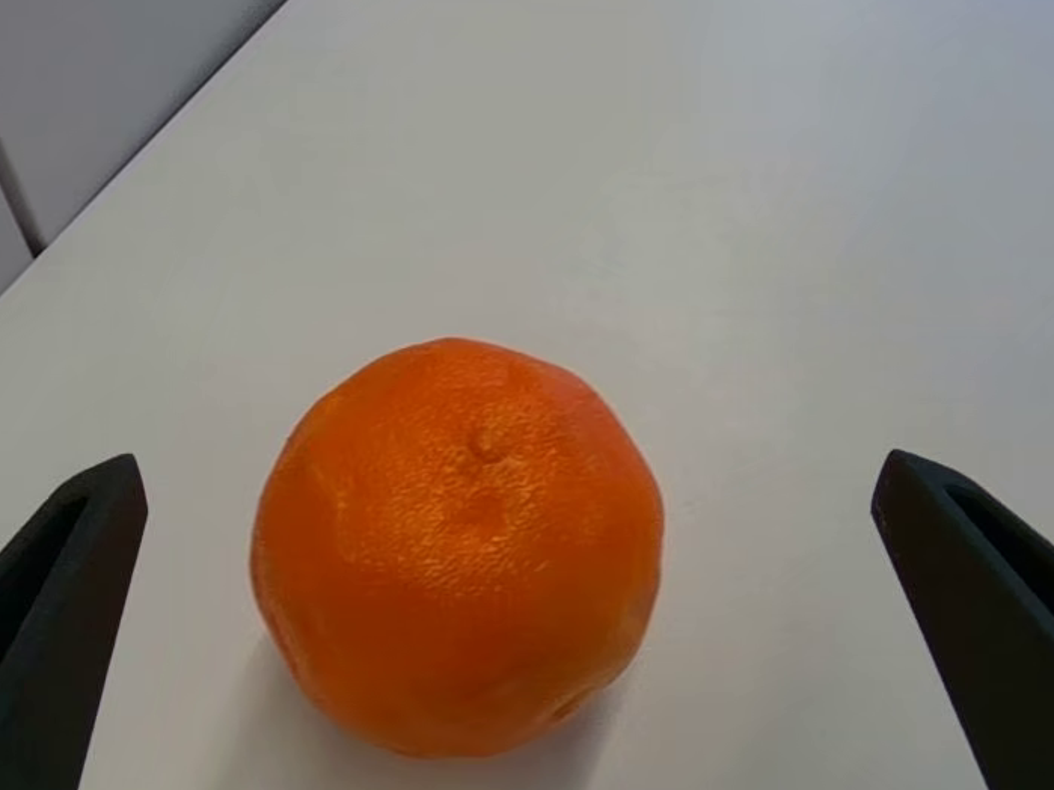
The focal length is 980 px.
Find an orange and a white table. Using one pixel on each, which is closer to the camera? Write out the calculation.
Orange: pixel (456, 548), depth ≈ 14.9 cm
White table: pixel (824, 241), depth ≈ 28.0 cm
Compare the depths: 14.9 < 28.0
Closer to the camera: orange
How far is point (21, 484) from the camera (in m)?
0.237
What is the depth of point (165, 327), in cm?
26.2
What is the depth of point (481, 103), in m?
0.309
